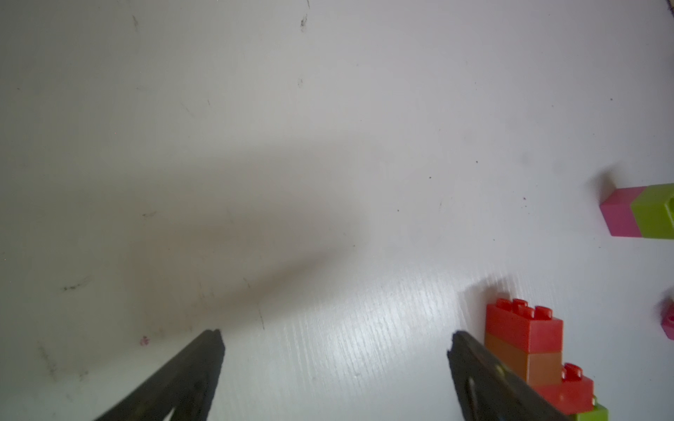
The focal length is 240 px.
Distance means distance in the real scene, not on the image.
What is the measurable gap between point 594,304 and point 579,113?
0.16 meters

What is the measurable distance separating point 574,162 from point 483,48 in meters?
0.13

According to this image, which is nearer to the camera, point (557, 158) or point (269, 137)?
point (269, 137)

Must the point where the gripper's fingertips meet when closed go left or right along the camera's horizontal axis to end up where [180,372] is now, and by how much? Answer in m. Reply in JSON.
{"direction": "left", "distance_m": 0.047}

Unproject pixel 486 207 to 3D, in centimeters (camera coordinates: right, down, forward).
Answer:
(11.7, -0.2, 18.2)

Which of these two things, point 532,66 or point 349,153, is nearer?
point 349,153

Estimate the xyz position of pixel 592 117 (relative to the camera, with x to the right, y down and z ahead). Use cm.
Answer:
(23.8, -8.0, 21.8)

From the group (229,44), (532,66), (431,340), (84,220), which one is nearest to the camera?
(84,220)

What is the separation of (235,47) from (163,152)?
7.0cm

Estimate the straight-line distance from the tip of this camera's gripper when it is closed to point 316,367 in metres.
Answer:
0.06

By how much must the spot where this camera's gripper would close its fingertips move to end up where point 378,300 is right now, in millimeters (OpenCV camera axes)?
(29, 6, 61)

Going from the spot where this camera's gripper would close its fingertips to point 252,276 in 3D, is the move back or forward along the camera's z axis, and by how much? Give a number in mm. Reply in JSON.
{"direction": "forward", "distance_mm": 41}

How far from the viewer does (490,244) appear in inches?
7.17

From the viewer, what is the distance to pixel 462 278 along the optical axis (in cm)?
17.4

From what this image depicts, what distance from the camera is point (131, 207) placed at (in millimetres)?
122

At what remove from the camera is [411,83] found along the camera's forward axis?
0.17m

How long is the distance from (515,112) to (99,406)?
12.67 inches

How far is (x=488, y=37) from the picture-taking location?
0.618 ft

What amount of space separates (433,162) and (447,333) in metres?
0.12

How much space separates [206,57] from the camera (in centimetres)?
13.3

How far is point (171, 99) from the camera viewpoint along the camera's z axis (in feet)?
0.42

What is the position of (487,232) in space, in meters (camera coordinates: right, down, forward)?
(0.117, 0.017, 0.182)

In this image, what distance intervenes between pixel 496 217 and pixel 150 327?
0.24 metres

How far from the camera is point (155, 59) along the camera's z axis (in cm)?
12.7

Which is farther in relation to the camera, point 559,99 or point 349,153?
point 559,99

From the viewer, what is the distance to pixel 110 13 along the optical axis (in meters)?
0.12

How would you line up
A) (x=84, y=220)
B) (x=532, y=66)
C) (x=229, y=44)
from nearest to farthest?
1. (x=84, y=220)
2. (x=229, y=44)
3. (x=532, y=66)
